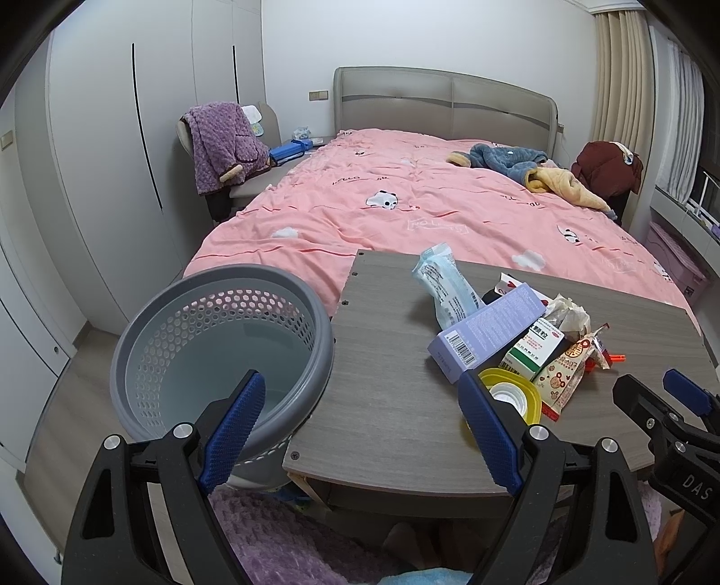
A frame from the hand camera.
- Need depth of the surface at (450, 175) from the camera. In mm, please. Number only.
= 956
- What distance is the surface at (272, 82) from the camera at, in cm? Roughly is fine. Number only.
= 179
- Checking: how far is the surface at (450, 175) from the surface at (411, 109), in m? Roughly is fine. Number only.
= 1.29
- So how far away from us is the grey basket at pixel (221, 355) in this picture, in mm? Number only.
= 407
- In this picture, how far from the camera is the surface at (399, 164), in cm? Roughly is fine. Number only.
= 106
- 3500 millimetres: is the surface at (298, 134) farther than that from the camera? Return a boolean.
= False
